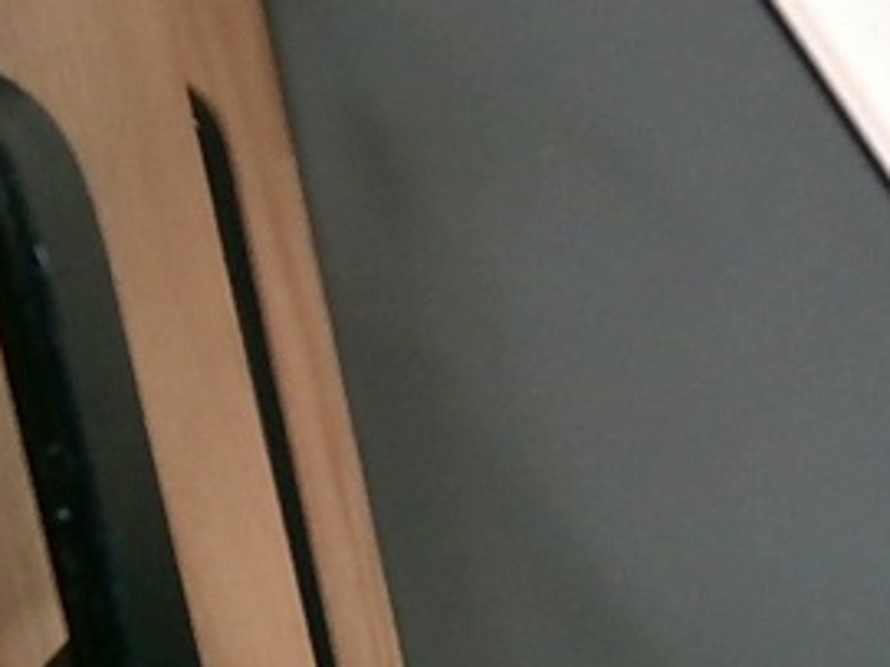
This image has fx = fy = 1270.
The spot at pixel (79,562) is 282 millimeters above the work surface.
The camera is 386 millimeters above the work surface.
